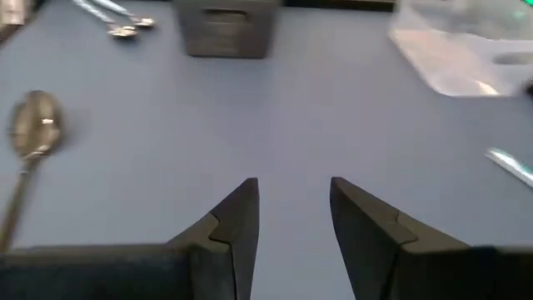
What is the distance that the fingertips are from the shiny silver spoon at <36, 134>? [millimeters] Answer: 262 millimeters in a straight line.
